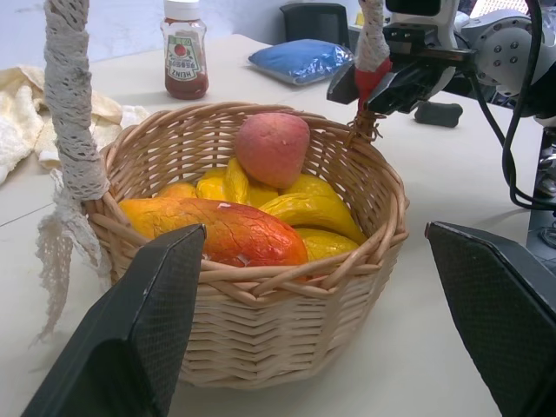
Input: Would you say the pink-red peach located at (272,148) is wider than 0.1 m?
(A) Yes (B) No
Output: (B) No
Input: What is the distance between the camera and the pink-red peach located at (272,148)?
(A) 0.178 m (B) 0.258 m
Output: (B) 0.258 m
